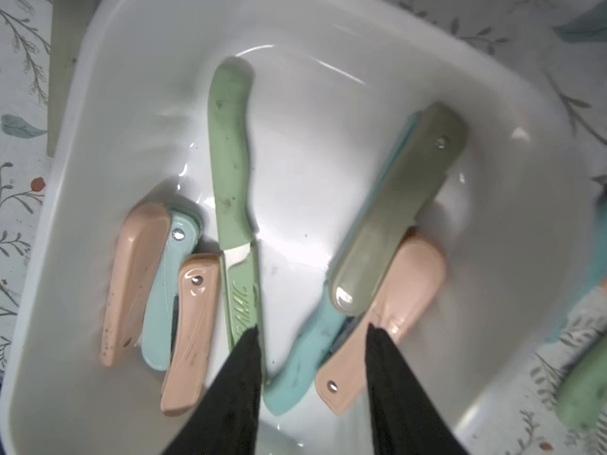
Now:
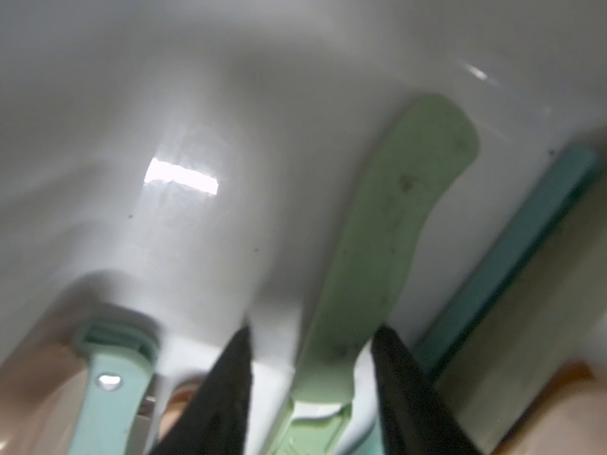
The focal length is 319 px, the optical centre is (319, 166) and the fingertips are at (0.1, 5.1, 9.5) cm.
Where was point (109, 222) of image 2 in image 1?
[184, 147]
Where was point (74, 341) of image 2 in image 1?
[165, 207]
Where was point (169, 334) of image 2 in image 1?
[208, 215]
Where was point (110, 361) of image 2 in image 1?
[180, 220]
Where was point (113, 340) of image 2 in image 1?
[183, 211]
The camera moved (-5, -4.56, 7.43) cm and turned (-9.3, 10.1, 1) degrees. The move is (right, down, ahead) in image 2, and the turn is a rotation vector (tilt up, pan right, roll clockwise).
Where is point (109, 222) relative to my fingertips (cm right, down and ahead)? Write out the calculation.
In image 1: (184, 147)
Lens distortion: small
With the camera's turn undone = (184, 147) rotated by (9.3, -10.1, -1) degrees = (106, 93)
Disparity in y = 93 - 222 = -129 px
Pixels from centre = 93 - 166 = -73 px
Depth = (focal length * move down - pixels from centre * move ahead) / disparity = (319 * (-4.56) - (-73) * 7.43) / (-129) = (-1454.64 - (-542.39)) / (-129) = -912.25 / (-129) = 7.1 cm
Right of the camera = (x - centre x) * depth / focal length = (109 - 319) * 7.1 / 319 = -4.7 cm
Down from the camera = (y - centre y) * depth / focal length = (222 - 166) * 7.1 / 319 = 1.2 cm
Offset = (right, down, depth) - fingertips = (-4.7, 1.2, 7.1) - (0.1, 5.1, 9.5) = (-4.8, -3.9, -2.4) cm
Would the fingertips close on that exact spot? no
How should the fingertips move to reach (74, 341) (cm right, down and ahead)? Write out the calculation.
In image 1: (165, 207)
Lens distortion: small
With the camera's turn undone = (165, 207) rotated by (9.3, -10.1, -1) degrees = (91, 160)
Disparity in y = 160 - 341 = -181 px
Pixels from centre = 160 - 166 = -6 px
Depth = (focal length * move down - pixels from centre * move ahead) / disparity = (319 * (-4.56) - (-6) * 7.43) / (-181) = (-1454.64 - (-44.58)) / (-181) = -1410.06 / (-181) = 7.8 cm
Right of the camera ≈ -6.0 cm
Down from the camera ≈ 4.0 cm
Offset = (right, down, depth) - fingertips = (-6.0, 4.0, 7.8) - (0.1, 5.1, 9.5) = (-6.1, -1.1, -1.7) cm
Would the fingertips close on that exact spot? no
